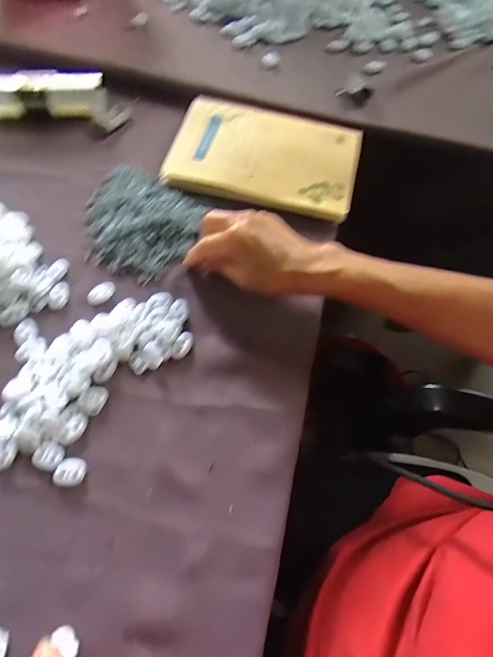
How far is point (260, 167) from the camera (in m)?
0.456
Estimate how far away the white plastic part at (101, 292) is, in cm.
38.2
